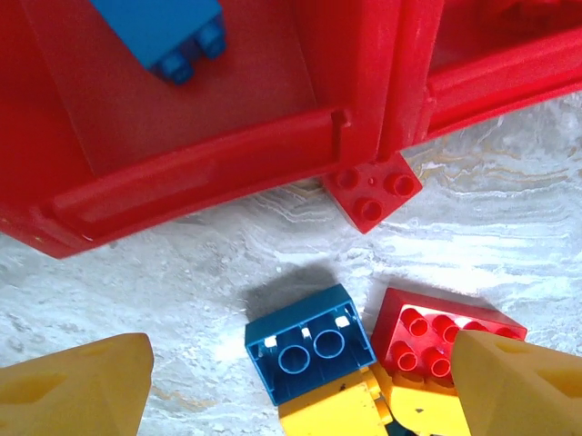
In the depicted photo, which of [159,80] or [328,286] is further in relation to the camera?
[328,286]

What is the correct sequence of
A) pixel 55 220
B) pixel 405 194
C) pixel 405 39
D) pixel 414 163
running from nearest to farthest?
pixel 405 39
pixel 55 220
pixel 405 194
pixel 414 163

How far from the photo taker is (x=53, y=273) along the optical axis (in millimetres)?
153

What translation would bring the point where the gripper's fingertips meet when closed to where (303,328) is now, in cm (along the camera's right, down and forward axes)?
(0.2, 1.4, 6.7)

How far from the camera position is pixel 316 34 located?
12.0cm

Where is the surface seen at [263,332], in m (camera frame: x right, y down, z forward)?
(-0.013, 0.048, 0.149)

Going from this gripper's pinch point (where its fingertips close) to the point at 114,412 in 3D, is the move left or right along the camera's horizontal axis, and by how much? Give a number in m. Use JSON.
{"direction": "left", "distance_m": 0.040}

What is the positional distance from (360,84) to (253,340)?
105 mm

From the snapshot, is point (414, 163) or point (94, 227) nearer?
point (94, 227)

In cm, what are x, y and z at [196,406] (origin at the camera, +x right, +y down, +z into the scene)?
(-4.8, 9.1, 17.1)

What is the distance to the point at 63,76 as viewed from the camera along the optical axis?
0.453 feet

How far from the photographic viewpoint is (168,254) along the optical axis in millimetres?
157

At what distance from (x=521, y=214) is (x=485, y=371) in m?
0.12

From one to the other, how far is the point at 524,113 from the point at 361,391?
146 millimetres

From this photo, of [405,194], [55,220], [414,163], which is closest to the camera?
[55,220]

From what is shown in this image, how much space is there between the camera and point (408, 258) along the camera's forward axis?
0.17 metres

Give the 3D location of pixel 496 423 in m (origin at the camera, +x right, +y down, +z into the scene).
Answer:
(0.042, 0.043, 0.073)

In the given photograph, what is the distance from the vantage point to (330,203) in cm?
16.2

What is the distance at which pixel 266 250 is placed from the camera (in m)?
0.16

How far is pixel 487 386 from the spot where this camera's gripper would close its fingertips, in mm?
44

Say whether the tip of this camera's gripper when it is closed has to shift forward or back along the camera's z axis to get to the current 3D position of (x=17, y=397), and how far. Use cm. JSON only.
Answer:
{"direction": "back", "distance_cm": 2.5}

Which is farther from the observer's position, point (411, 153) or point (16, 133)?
point (411, 153)

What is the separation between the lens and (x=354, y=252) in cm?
16.7

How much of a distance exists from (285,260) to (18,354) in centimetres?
12.7

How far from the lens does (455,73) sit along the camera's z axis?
112mm

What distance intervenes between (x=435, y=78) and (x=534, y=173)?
0.314ft

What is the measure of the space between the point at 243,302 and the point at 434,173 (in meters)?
0.11
